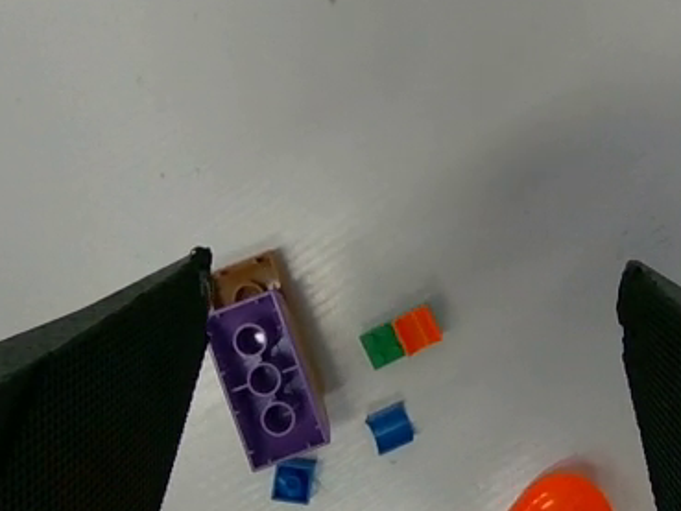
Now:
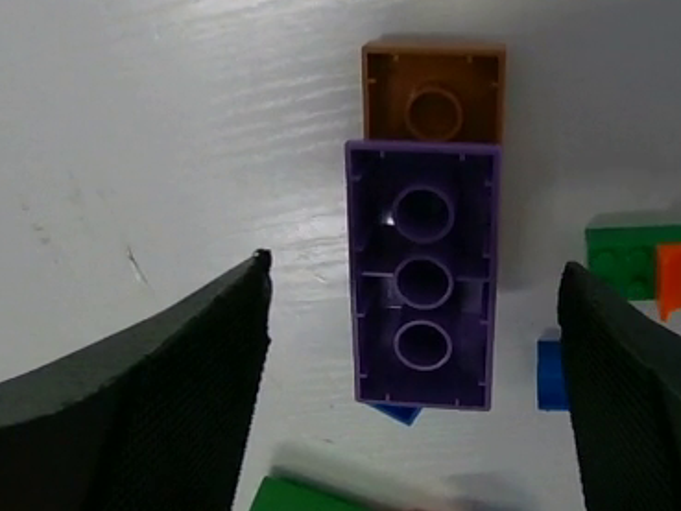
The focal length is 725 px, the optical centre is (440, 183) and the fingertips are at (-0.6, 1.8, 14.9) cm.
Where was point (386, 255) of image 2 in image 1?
[241, 373]
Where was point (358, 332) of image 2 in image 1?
[238, 422]
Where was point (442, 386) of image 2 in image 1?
[297, 439]
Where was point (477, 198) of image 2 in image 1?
[276, 322]
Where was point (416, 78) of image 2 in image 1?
[234, 282]
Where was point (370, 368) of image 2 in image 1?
[253, 445]
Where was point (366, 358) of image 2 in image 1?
[249, 439]
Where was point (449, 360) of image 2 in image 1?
[295, 421]
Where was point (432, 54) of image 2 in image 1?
[239, 266]
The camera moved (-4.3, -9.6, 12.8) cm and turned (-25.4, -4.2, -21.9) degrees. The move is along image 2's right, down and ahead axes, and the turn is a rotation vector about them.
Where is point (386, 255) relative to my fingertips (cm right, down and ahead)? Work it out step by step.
Same point in image 1: (241, 373)
Lens distortion: small
With the camera's turn undone = (241, 373) rotated by (25.4, 4.2, 21.9) degrees = (302, -24)
Parallax in y = -24 - 255 = -279 px
Pixels from centre = -24 - 183 = -207 px
Depth = (focal length * move down - pixels from centre * move ahead) / parallax = (725 * (-9.6) - (-207) * 12.8) / (-279) = (-6960 - (-2649.6)) / (-279) = -4310.4 / (-279) = 15.4 cm
Right of the camera = (x - centre x) * depth / focal length = (386 - 440) * 15.4 / 725 = -1.1 cm
Down from the camera = (y - centre y) * depth / focal length = (255 - 183) * 15.4 / 725 = 1.5 cm
Offset = (right, down, depth) - fingertips = (-1.1, 1.5, 15.4) - (-0.6, 1.8, 14.9) = (-0.5, -0.3, 0.5) cm
If I closed now, would that point be between the fingertips? yes
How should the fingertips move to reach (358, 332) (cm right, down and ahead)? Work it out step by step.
Same point in image 1: (238, 422)
Lens distortion: small
With the camera's turn undone = (238, 422) rotated by (25.4, 4.2, 21.9) degrees = (286, 20)
Parallax in y = 20 - 332 = -312 px
Pixels from centre = 20 - 183 = -163 px
Depth = (focal length * move down - pixels from centre * move ahead) / parallax = (725 * (-9.6) - (-163) * 12.8) / (-312) = (-6960 - (-2086.4)) / (-312) = -4873.6 / (-312) = 15.6 cm
Right of the camera = (x - centre x) * depth / focal length = (358 - 440) * 15.6 / 725 = -1.8 cm
Down from the camera = (y - centre y) * depth / focal length = (332 - 183) * 15.6 / 725 = 3.2 cm
Offset = (right, down, depth) - fingertips = (-1.8, 3.2, 15.6) - (-0.6, 1.8, 14.9) = (-1.2, 1.4, 0.7) cm
If I closed now, would that point be between the fingertips? maybe
